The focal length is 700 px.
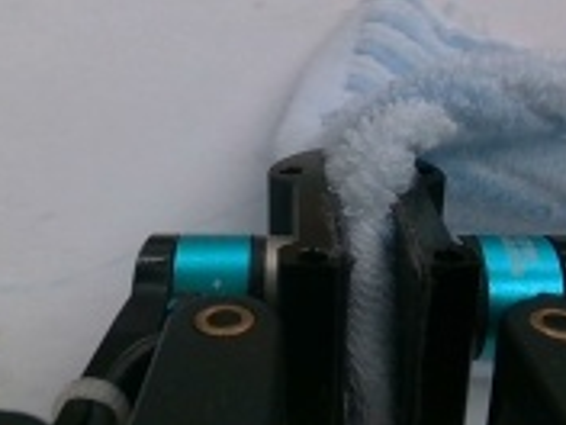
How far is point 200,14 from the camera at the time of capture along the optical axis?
22.9 centimetres

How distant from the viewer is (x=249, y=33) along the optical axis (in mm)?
227

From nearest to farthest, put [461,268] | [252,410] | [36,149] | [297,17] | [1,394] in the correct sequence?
[252,410] < [461,268] < [1,394] < [36,149] < [297,17]

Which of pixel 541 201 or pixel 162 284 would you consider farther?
pixel 541 201

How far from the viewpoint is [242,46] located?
222 millimetres

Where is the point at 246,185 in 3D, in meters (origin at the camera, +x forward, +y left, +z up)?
(0.186, 0.010, 0.007)

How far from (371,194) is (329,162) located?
1.3 centimetres

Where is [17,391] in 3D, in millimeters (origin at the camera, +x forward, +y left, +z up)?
(141, 53, -36)

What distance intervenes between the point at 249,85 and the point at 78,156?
0.189 ft

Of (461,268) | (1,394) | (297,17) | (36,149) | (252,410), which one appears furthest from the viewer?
(297,17)

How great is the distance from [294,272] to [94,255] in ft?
0.306

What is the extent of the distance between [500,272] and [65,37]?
0.167 m

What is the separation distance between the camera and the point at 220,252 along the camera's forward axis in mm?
87

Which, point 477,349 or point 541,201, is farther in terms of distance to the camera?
point 541,201

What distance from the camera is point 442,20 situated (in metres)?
0.247

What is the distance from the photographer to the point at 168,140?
0.627ft

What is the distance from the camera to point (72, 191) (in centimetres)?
17.4

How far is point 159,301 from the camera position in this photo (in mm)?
83

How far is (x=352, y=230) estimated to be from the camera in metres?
0.100

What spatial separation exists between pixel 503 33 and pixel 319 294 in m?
0.205

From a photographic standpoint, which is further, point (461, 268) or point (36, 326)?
point (36, 326)

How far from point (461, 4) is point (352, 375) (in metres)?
0.207

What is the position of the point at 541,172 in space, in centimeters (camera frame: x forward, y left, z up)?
(15.3, -5.7, 0.9)
